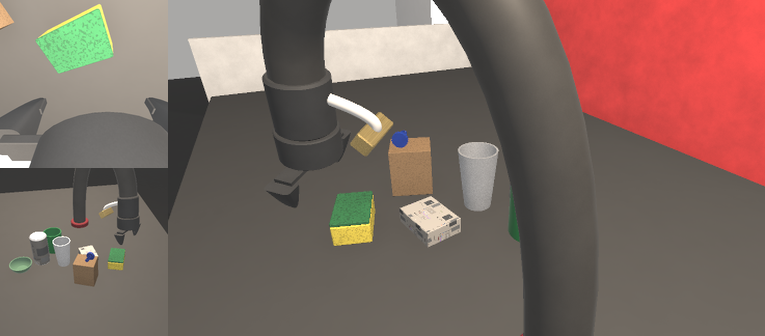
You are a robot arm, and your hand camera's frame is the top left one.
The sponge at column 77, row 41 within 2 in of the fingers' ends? no
